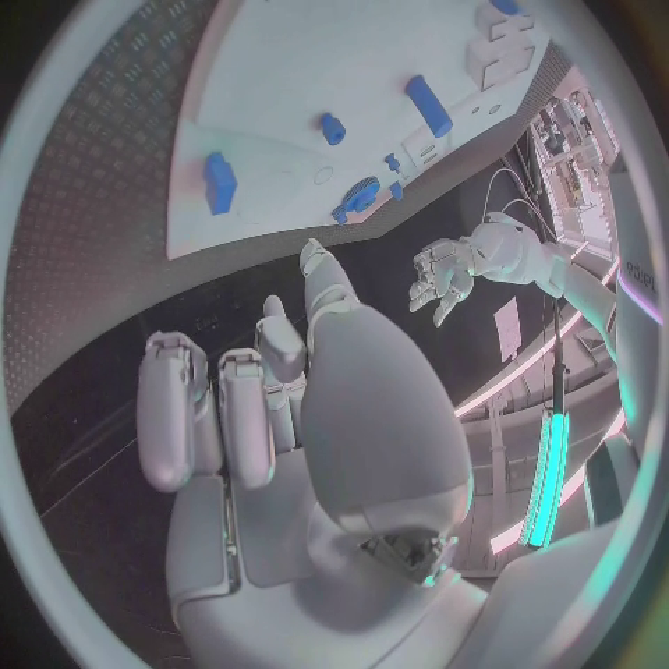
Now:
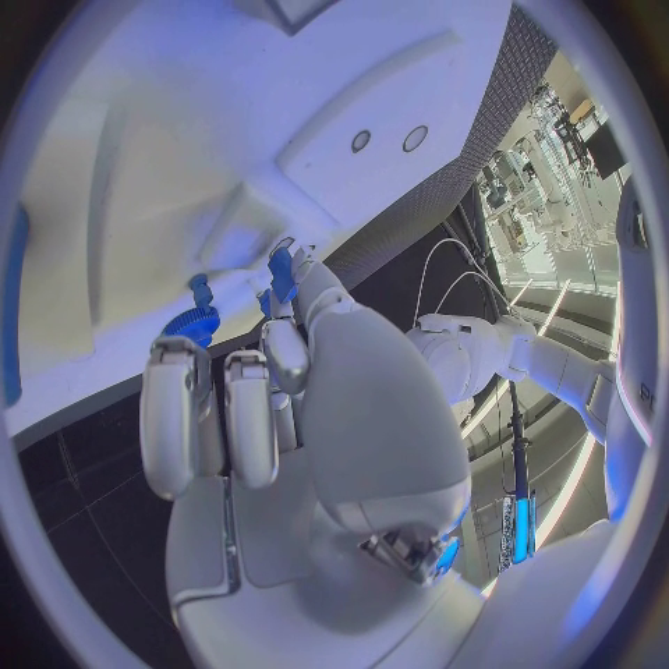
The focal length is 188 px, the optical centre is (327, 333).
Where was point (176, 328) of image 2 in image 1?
[363, 183]
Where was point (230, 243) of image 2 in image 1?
[417, 140]
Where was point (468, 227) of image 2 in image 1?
[524, 166]
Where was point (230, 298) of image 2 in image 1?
[383, 178]
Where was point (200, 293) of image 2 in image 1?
[393, 161]
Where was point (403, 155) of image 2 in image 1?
[487, 115]
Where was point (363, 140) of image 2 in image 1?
[475, 109]
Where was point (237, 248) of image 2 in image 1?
[416, 144]
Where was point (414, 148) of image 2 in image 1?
[492, 112]
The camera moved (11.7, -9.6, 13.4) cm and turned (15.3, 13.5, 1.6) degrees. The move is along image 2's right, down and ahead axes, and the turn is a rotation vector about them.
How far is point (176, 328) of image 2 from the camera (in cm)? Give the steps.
Match in image 1: (363, 183)
Lens distortion: too large to triangulate
Depth by eye: about 13.1 cm
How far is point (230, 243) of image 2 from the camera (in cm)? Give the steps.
Match in image 1: (417, 140)
Lens distortion: too large to triangulate
Depth by eye: about 10.1 cm
